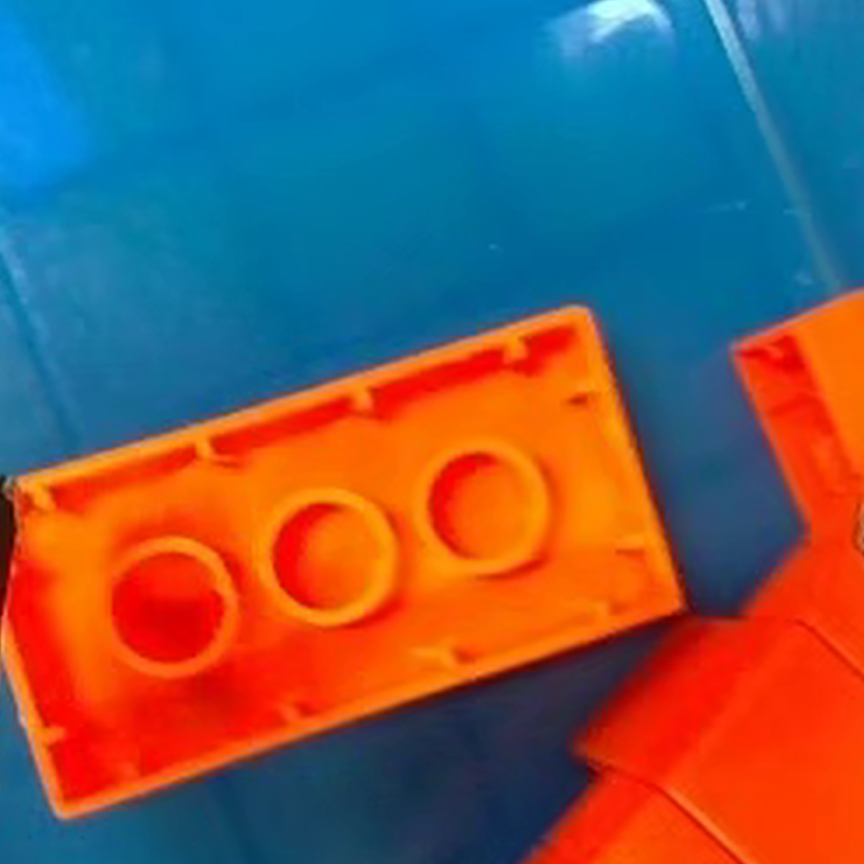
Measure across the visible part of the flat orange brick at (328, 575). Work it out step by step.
Actual span ≈ 3.0 cm
Edge pixels: (272, 402), (373, 715)
Apparent span = √((373 − 272)² + (715 − 402)²) = 329 px
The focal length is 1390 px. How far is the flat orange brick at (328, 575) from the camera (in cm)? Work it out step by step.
Depth = focal length × actual span ÷ apparent span = 1390 × 3.0 ÷ 329 = 12.7 cm
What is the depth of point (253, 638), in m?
0.127
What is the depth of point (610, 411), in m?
0.133
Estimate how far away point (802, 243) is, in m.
0.145
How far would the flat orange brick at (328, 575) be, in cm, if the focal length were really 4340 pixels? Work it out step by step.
Depth = focal length × actual span ÷ apparent span = 4340 × 3.0 ÷ 329 = 39.6 cm
